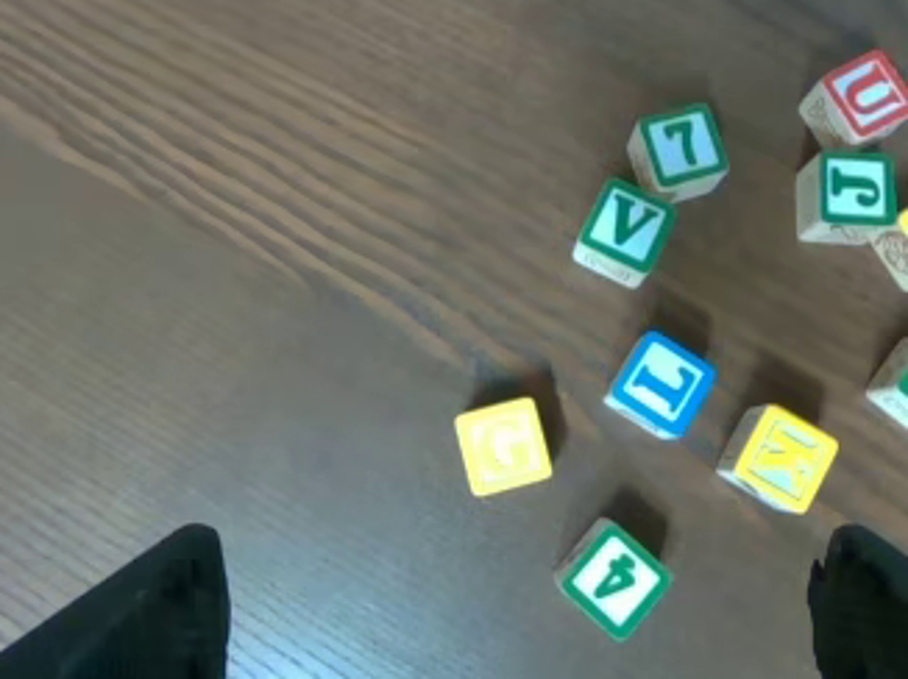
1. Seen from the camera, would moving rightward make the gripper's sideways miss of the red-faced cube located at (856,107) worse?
no
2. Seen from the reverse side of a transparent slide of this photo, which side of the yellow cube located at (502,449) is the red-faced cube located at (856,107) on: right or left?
left
